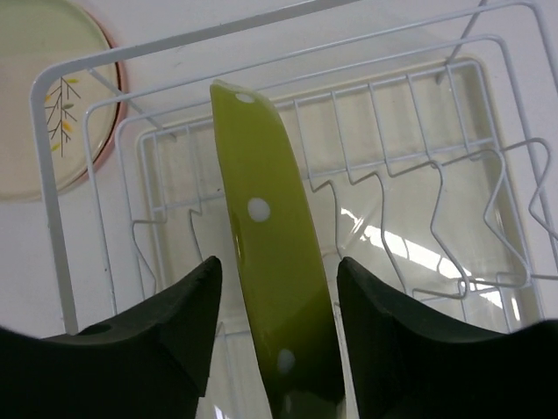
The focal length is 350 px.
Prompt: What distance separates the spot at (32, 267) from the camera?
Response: Looks like 34.2 centimetres.

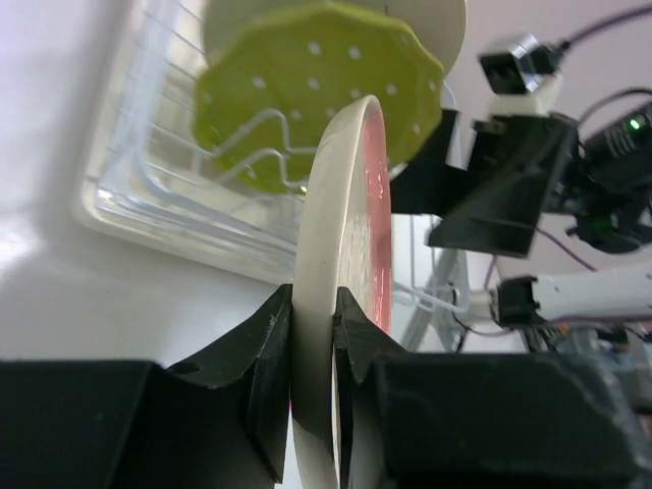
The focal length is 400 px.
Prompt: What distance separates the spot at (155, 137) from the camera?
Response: Looks like 32.3 centimetres.

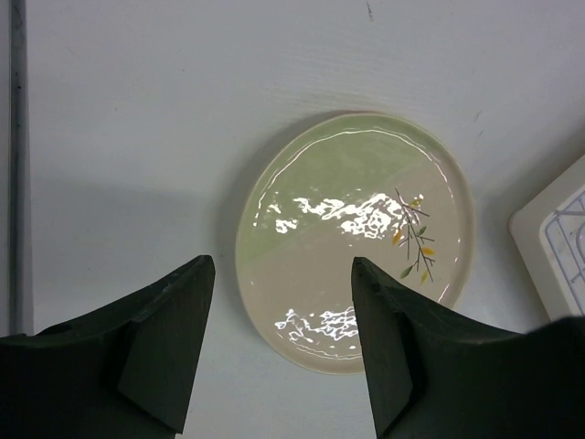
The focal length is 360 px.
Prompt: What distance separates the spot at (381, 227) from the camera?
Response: Looks like 28.8 centimetres.

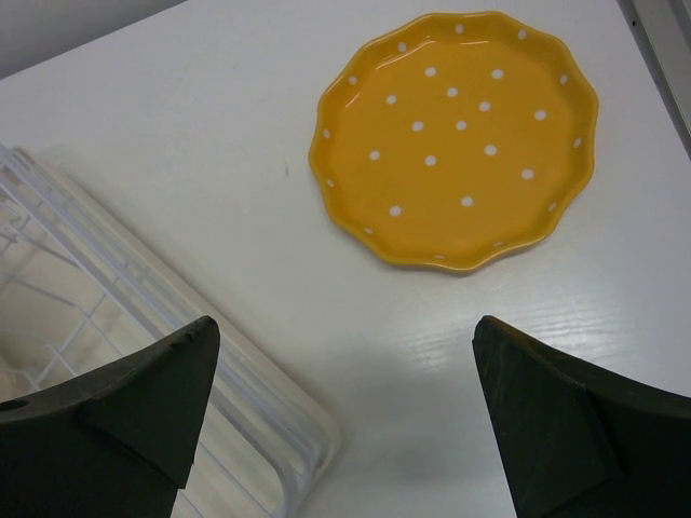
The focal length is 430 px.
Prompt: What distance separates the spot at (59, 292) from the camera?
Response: Looks like 32.8 centimetres.

